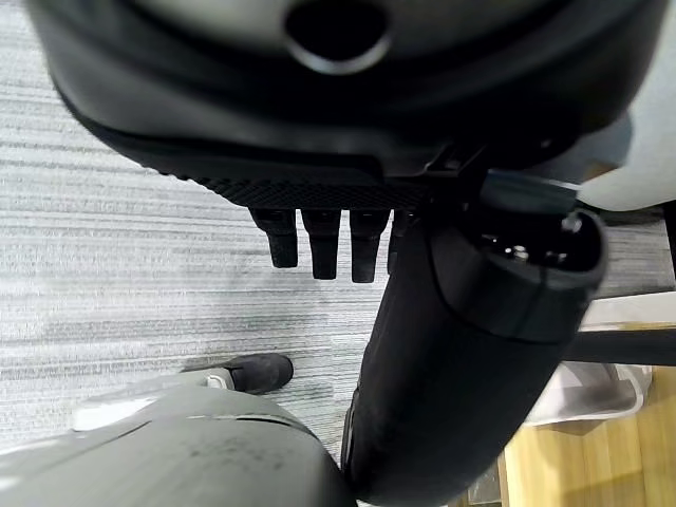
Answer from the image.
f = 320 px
The estimated depth of pixel [466, 302] from the camera is 0.057 metres.
The depth at pixel [258, 442] is 0.104 metres.
Pixel [307, 276] sits 0.587 metres from the camera.
The photo places pixel [26, 277] at a depth of 0.489 metres.
From the lens, pixel [194, 438] is about 0.104 metres away.
Pixel [307, 276] lies at a distance from pixel [399, 191] of about 0.525 metres.
The Euclidean distance from pixel [258, 442] to pixel [75, 489] measures 0.048 metres.
